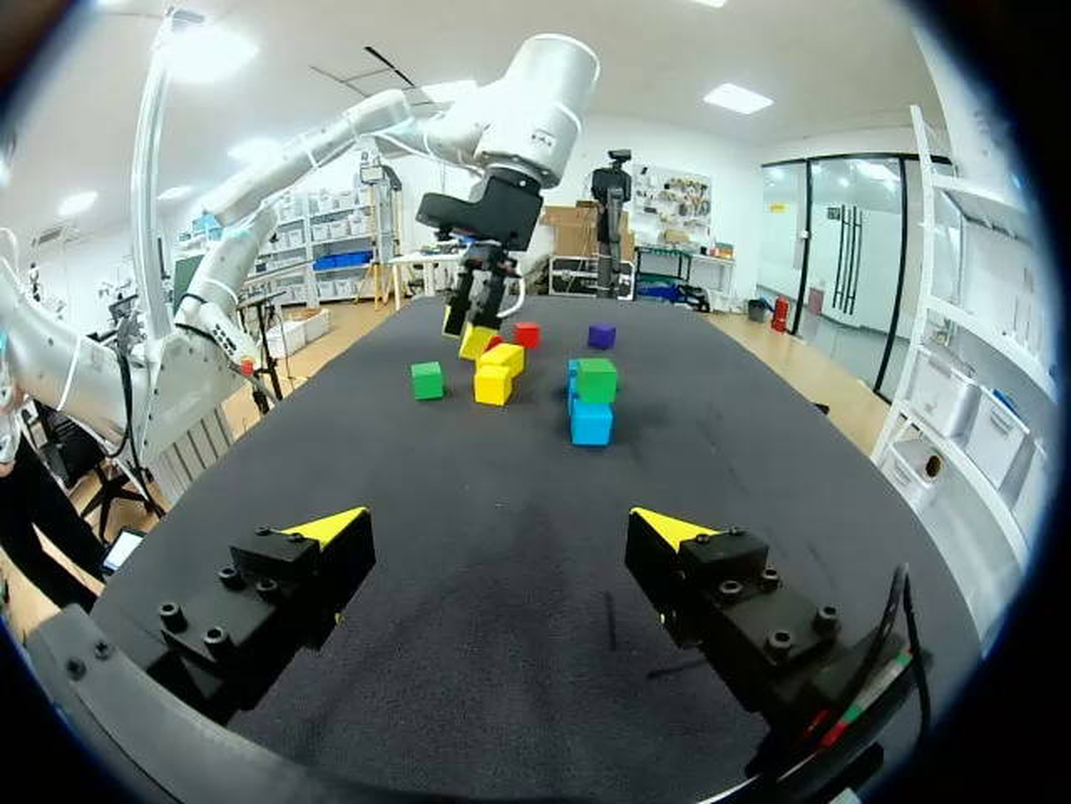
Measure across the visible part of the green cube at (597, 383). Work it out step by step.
True size ≈ 3.7 cm
Endpoints: (597, 359), (597, 402)
Apparent size = 402 - 359 = 43 px
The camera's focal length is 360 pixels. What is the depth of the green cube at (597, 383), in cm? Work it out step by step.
Distance = focal length * true size / apparent size = 360 * 3.7 / 43 = 31.0 cm
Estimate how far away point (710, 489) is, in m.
0.234
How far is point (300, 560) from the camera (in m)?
0.062
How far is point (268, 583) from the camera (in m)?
0.054
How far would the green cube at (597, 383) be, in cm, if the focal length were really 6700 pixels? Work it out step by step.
Distance = focal length * true size / apparent size = 6700 * 3.7 / 43 = 576.5 cm
